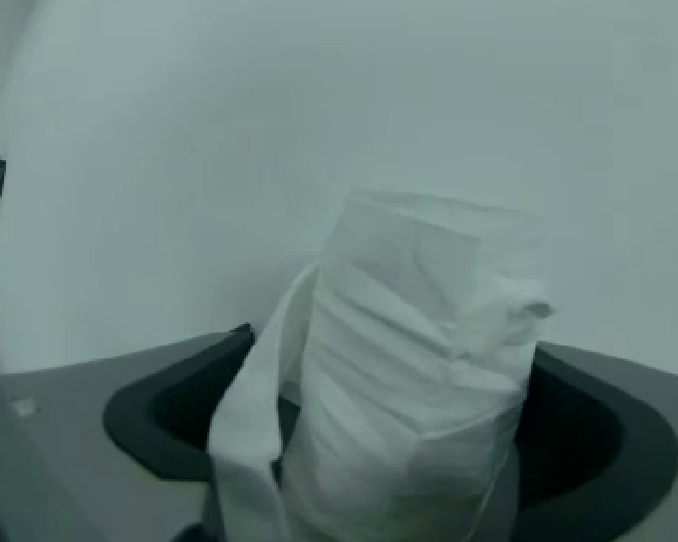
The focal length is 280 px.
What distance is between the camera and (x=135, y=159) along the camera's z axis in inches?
8.42

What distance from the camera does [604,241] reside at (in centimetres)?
10.0

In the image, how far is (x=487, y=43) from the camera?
0.345ft

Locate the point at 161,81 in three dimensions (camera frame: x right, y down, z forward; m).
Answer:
(-0.166, -0.159, 0.197)

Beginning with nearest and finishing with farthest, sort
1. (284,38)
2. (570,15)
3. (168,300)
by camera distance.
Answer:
(570,15) < (284,38) < (168,300)

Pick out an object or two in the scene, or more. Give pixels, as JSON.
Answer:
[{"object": "roll", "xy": [414, 379]}]

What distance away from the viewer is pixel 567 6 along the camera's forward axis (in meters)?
0.08

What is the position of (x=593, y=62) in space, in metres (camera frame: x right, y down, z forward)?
(0.133, -0.104, 0.085)

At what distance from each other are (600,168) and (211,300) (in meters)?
0.24

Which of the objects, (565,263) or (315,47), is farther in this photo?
(315,47)

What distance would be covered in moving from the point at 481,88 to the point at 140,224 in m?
0.27

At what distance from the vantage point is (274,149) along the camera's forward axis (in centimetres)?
15.9

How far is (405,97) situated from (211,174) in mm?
137

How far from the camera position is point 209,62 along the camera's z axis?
174 millimetres

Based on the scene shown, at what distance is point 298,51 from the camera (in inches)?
5.74

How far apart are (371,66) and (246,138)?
0.09 m

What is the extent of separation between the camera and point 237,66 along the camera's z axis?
6.47 inches
